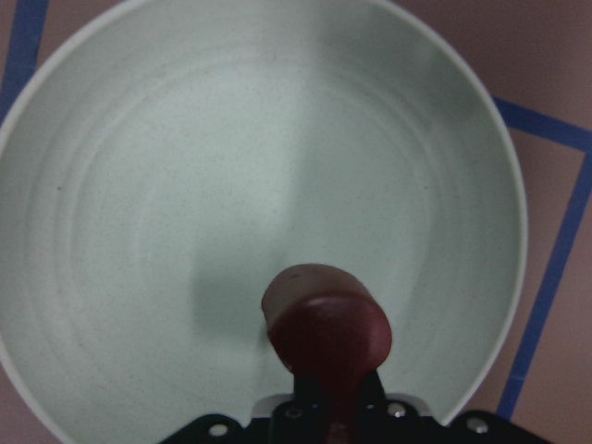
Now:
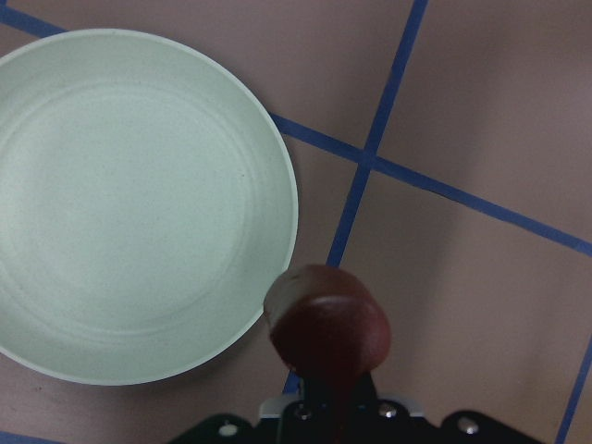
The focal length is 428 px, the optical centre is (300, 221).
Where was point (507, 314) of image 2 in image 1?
out of view
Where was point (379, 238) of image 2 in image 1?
out of view
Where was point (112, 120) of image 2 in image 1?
[236, 121]
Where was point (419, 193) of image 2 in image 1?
out of view
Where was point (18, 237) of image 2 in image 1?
[119, 306]
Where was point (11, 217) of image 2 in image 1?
[106, 280]
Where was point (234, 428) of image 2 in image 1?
on the gripper
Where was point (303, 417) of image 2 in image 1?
on the gripper
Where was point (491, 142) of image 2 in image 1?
out of view
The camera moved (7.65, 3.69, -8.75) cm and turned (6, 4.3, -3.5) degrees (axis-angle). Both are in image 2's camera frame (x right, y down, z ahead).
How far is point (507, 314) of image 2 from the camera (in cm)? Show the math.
Same point in image 1: out of view, so can't triangulate
Depth by eye ≈ 33.4 cm
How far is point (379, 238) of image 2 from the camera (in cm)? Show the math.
Same point in image 1: out of view, so can't triangulate
Depth by eye ≈ 30.4 cm
